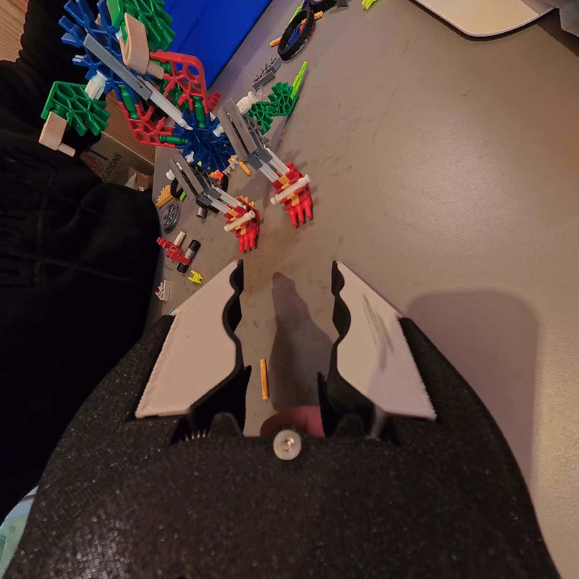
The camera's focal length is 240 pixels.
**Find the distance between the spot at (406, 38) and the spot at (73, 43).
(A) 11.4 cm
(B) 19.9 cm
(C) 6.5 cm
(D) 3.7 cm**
(B)

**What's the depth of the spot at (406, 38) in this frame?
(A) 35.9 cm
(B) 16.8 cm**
(B)

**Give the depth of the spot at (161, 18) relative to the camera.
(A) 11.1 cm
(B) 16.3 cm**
(A)

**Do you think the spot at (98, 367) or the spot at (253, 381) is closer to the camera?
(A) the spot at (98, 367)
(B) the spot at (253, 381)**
(B)

